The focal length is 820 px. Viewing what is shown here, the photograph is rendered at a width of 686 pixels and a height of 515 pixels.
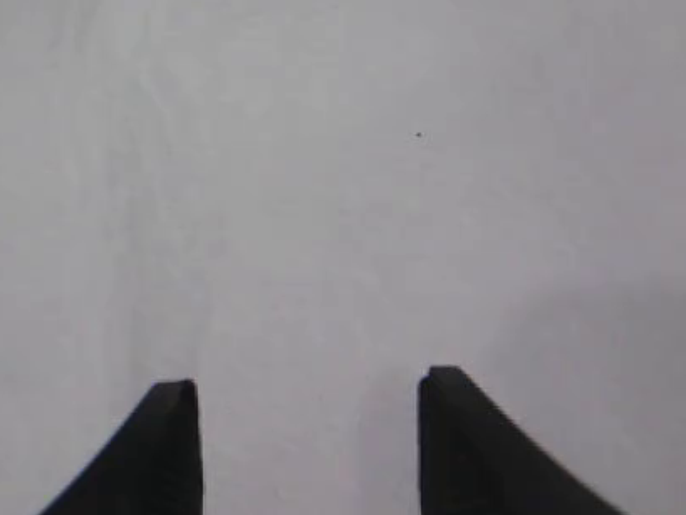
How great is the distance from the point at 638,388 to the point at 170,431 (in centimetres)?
14.0

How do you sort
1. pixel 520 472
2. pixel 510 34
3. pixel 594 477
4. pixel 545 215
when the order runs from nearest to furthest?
pixel 520 472
pixel 594 477
pixel 545 215
pixel 510 34

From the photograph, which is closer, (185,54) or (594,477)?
(594,477)

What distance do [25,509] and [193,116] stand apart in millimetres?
125

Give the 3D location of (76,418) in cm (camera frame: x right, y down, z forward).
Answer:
(-7.4, 4.4, 22.9)

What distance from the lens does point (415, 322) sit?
220 millimetres

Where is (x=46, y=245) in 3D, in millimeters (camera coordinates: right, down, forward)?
(-93, -4, 253)

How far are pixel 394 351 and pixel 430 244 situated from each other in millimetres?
32

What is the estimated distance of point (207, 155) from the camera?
0.255 meters

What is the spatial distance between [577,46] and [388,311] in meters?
0.102

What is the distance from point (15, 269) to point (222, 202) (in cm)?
6.8

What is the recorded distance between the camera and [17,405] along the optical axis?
0.763ft

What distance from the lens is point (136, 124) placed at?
266 mm

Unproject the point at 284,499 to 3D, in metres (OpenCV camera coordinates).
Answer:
(-0.015, 0.059, 0.209)

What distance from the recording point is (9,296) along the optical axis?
24.8 cm

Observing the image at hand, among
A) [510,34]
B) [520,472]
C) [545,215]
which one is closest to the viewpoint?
[520,472]

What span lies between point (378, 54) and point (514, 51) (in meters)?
0.042

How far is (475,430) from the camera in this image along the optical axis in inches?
3.85

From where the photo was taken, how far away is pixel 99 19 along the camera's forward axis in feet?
0.959

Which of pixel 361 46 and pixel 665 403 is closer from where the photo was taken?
pixel 665 403

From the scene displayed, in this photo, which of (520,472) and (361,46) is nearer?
(520,472)

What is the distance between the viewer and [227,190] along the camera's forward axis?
0.248m

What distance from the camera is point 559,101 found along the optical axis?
0.242 metres
